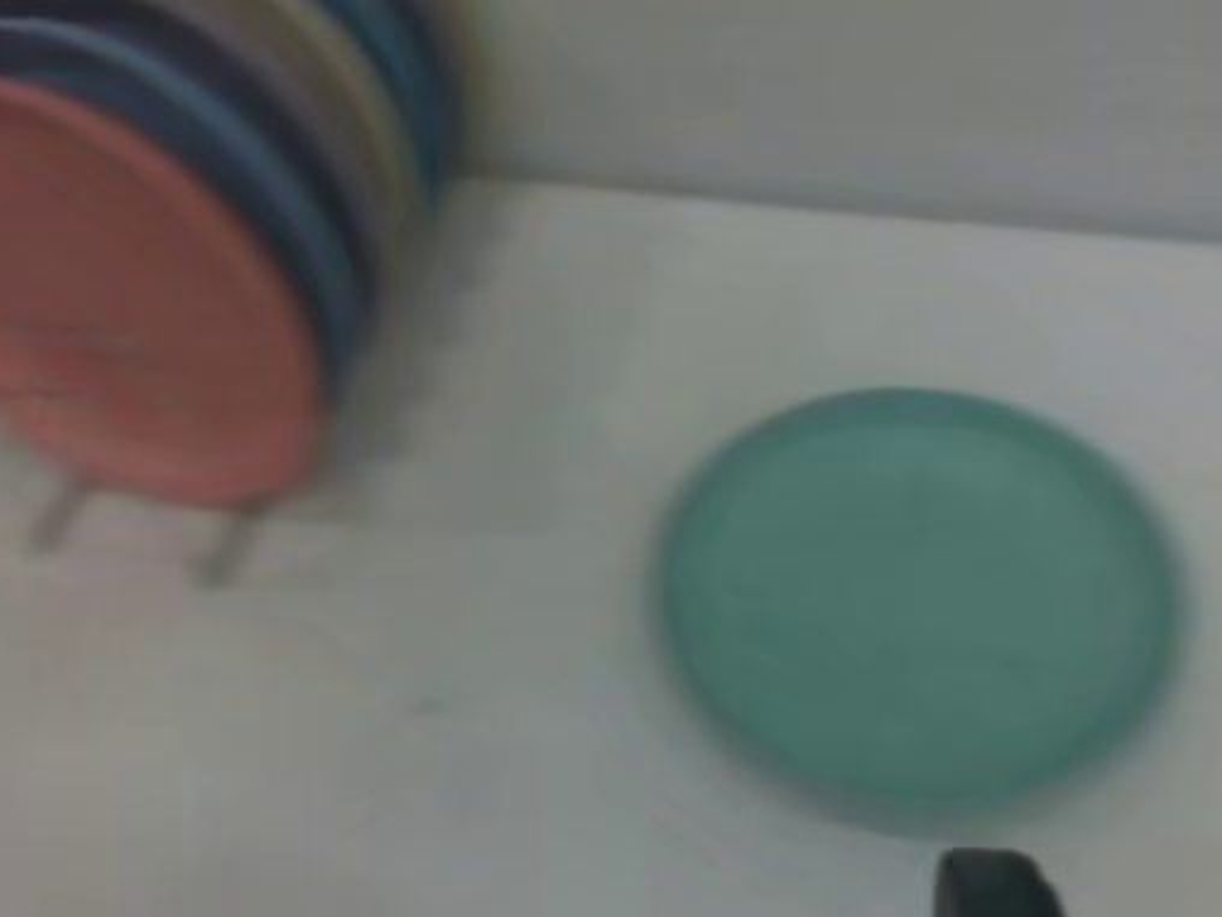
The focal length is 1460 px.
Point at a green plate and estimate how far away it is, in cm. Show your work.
Pixel: (920, 595)
Opposite edges: (662, 600), (1179, 600)
Size in pixels = 1179 - 662 = 517 px
Actual size ≈ 19.8 cm
Distance from the camera = focal length · actual size / size in pixels = 1460 · 19.8 / 517 = 55.9 cm
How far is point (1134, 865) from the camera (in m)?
0.505
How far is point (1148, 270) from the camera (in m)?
0.690
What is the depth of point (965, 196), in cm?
71.0
